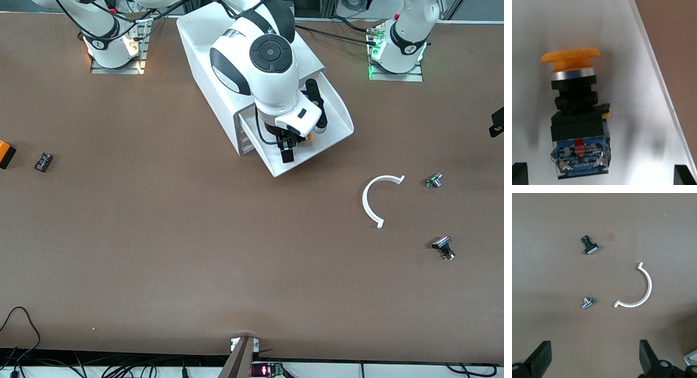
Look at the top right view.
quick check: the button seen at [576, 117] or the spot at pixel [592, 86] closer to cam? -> button seen at [576, 117]
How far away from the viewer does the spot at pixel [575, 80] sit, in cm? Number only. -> 15.5
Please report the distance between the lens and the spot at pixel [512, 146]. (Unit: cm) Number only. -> 19.0
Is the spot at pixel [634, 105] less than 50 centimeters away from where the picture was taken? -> yes
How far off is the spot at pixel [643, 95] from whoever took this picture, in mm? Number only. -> 182
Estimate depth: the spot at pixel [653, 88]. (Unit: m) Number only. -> 0.182
